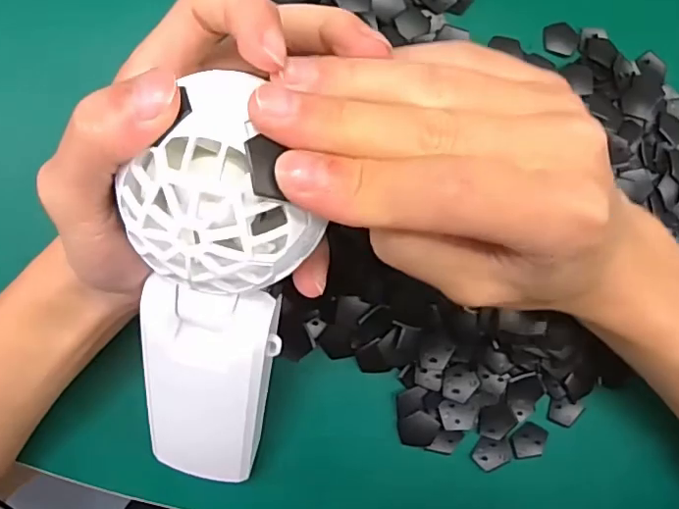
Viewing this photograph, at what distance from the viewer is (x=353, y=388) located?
27.5cm

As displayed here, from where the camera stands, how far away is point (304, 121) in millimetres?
140

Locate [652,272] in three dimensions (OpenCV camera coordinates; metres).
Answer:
(0.113, 0.010, 0.199)

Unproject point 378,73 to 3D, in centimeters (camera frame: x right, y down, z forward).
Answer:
(1.0, -4.8, 15.6)

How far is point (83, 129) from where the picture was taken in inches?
5.40

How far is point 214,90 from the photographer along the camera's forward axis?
0.492 ft

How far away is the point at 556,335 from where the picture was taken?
0.257 m

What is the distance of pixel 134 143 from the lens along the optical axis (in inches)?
5.55

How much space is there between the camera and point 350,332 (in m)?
0.267

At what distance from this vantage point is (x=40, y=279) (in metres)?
0.200

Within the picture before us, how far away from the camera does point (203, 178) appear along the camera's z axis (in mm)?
143

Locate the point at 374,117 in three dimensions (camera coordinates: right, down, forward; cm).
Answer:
(0.8, -3.3, 14.4)
